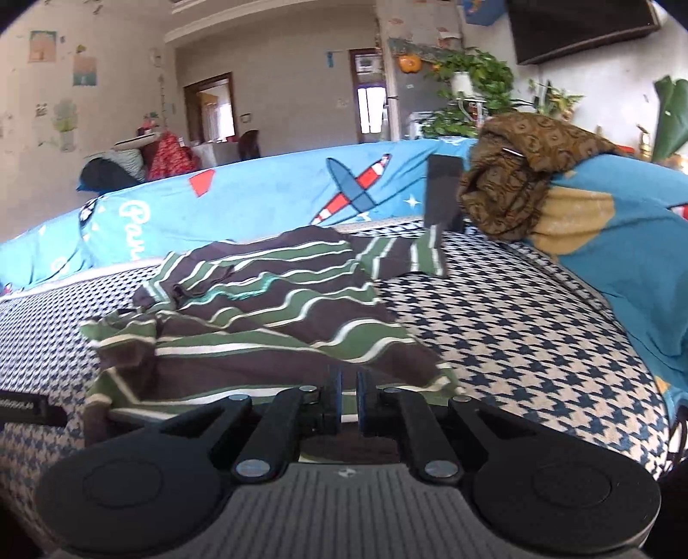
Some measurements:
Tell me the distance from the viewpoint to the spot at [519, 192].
Approximately 369 mm.
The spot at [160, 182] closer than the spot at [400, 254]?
No.
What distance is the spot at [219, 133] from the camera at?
Approximately 4052 mm.
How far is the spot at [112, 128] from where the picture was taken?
Approximately 2021 mm.
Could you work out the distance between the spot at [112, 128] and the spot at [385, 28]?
Approximately 2465 mm.
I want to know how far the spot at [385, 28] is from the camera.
Approximately 1724 mm.
